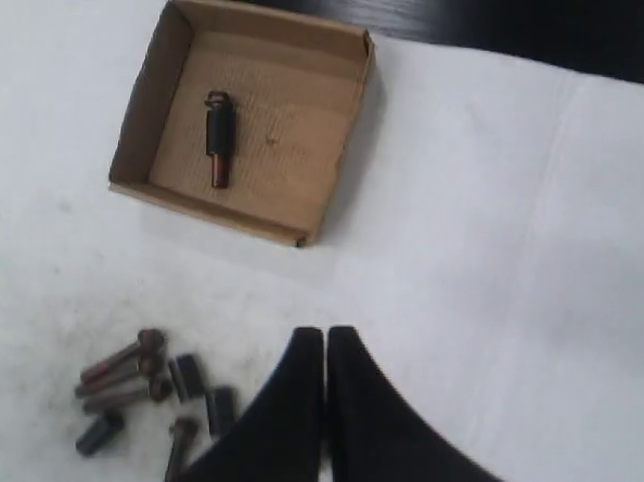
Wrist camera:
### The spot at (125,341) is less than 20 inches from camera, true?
Yes.

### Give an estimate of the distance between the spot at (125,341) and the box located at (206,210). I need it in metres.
0.129 metres.

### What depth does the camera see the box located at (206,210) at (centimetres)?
38.5 centimetres.

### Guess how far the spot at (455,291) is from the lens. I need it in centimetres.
36.7 centimetres.

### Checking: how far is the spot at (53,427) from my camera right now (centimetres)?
43.4 centimetres.

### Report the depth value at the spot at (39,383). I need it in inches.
17.3 inches.

